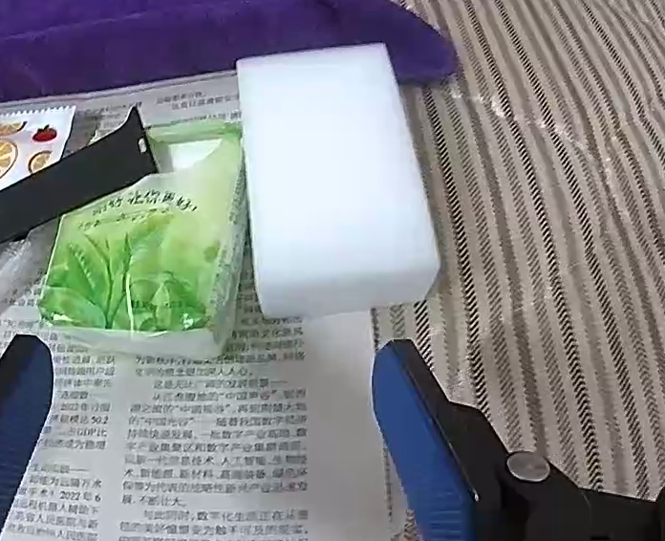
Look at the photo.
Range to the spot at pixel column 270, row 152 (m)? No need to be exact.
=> 0.17
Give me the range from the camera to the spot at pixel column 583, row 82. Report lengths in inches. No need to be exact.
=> 9
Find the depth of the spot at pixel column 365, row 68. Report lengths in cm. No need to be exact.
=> 18
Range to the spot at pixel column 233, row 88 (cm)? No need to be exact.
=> 21
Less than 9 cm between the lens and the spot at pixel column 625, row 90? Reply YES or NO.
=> NO
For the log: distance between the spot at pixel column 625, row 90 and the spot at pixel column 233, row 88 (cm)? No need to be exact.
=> 17
